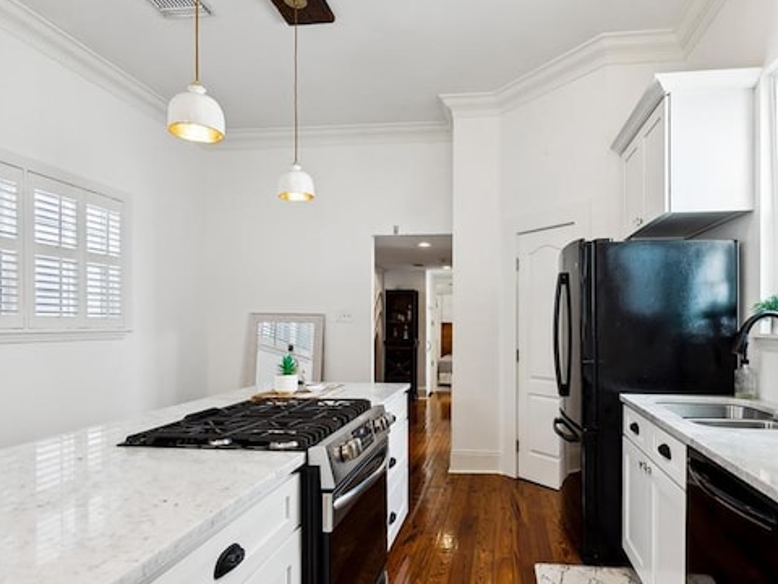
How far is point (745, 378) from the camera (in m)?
2.19
